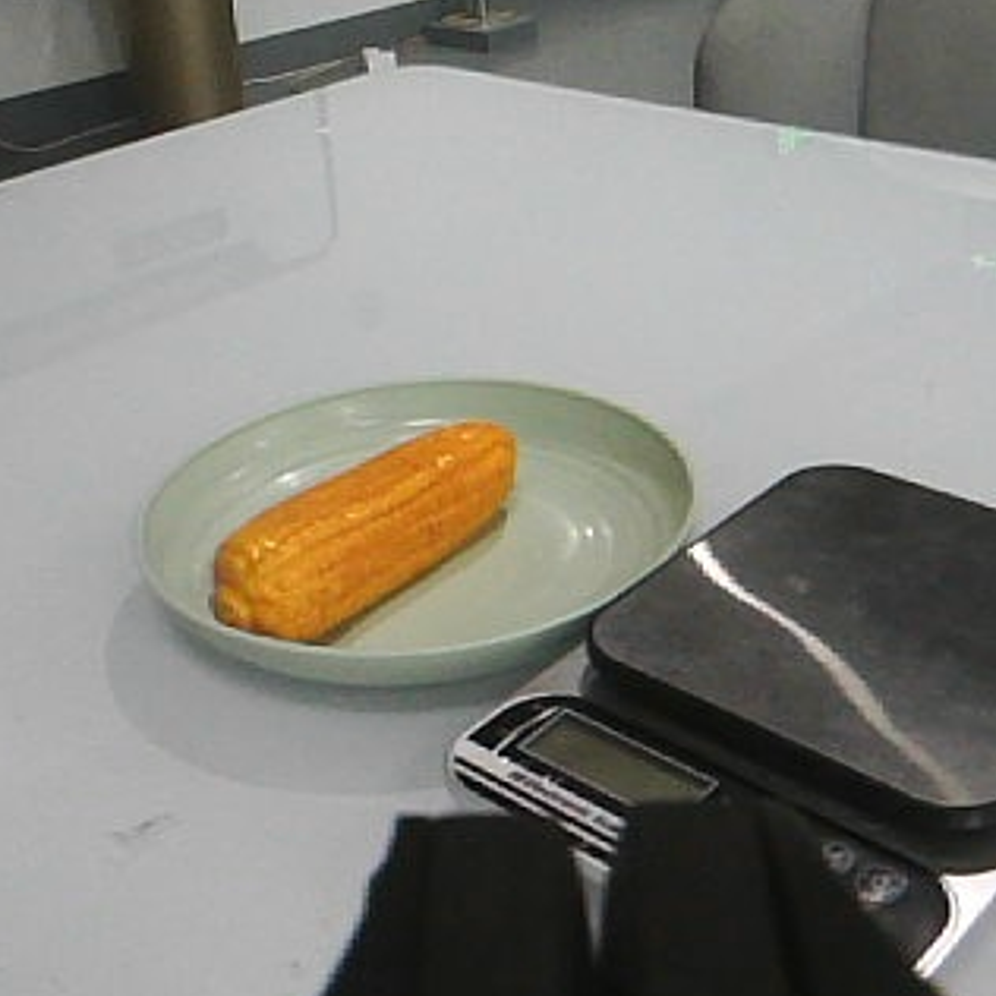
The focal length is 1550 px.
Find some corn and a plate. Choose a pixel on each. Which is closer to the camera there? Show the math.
Corn: at (360, 537), depth ≈ 51.0 cm
Plate: at (600, 509), depth ≈ 57.6 cm
Comparison: 51.0 < 57.6
Answer: corn
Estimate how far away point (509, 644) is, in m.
0.469
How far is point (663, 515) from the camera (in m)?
0.557
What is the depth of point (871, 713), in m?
0.415
